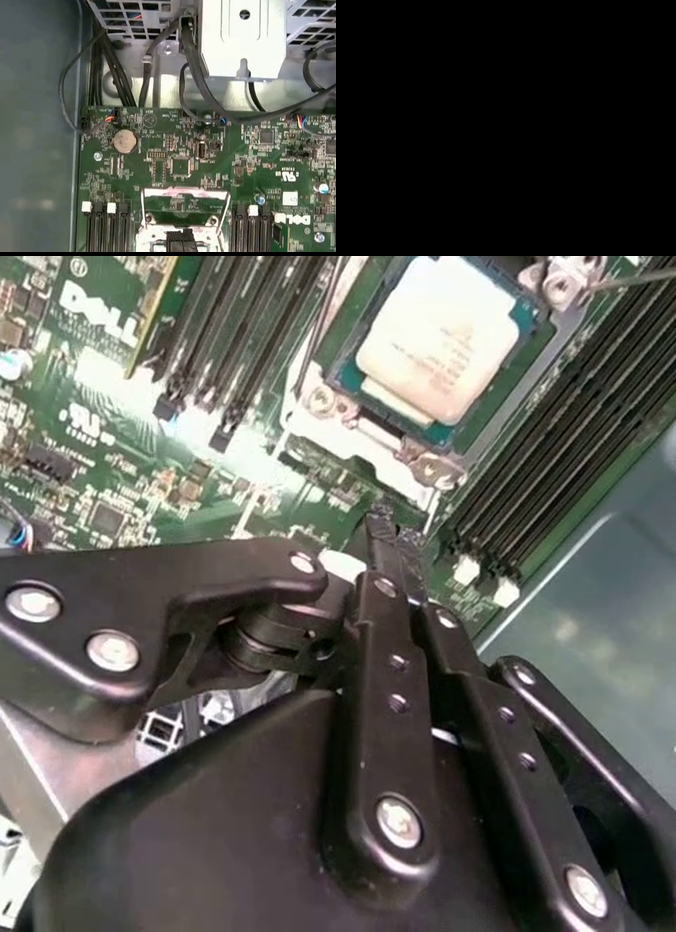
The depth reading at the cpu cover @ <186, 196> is nine inches.
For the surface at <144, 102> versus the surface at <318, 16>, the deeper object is the surface at <144, 102>.
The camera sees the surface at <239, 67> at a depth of six inches.
